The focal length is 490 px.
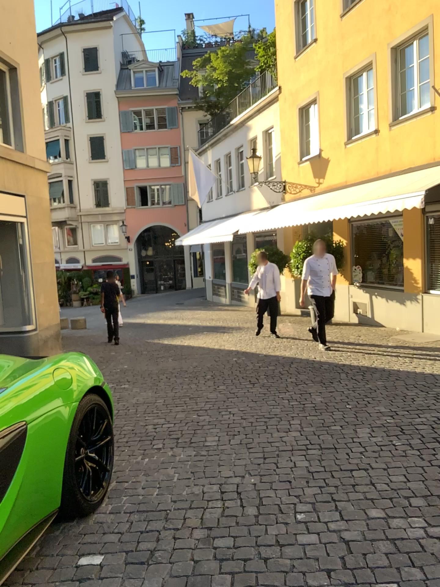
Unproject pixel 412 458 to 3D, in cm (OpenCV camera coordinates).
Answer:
(129, 114, 325)

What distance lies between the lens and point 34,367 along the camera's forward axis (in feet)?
8.76

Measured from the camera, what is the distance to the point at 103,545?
8.10ft

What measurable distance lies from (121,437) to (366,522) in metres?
2.30

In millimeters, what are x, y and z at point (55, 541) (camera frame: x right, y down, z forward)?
(-861, 1332, 2561)

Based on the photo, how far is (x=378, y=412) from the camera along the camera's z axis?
4215mm

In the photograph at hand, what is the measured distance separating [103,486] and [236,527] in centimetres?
94

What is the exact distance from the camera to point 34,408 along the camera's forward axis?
7.70 feet

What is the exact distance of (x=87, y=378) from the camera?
2.71 m

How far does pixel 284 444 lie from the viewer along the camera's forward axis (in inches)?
146

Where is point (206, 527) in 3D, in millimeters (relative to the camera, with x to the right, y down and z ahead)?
(-67, 1263, 2566)

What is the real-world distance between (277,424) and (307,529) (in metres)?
1.77

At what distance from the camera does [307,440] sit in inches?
149

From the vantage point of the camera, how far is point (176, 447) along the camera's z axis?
3840 millimetres

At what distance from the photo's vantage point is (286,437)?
386 centimetres
